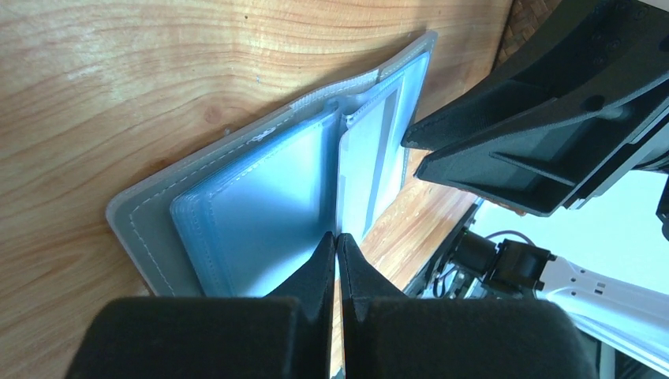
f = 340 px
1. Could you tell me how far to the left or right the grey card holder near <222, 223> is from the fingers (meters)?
Left: 0.033 meters.
